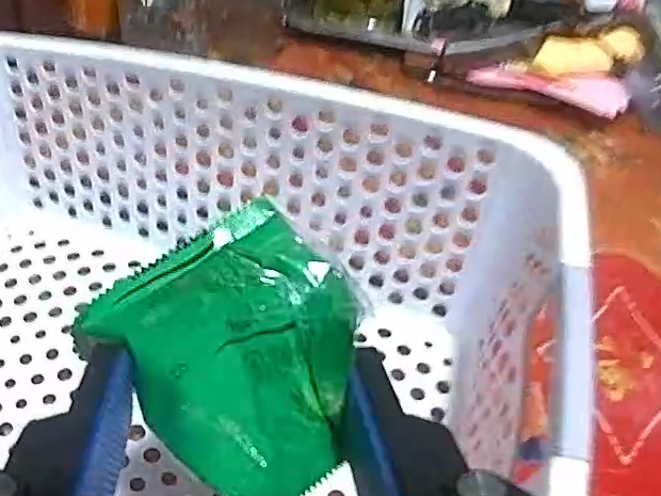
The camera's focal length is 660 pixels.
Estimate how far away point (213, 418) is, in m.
0.118
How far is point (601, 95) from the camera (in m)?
0.445
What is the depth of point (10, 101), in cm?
32.9
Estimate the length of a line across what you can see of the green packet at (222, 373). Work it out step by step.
Actual size ≈ 5.1 cm
Edge pixels: (154, 435), (340, 270)
Apparent size = √((340 - 154)² + (435 - 270)²) = 249 px
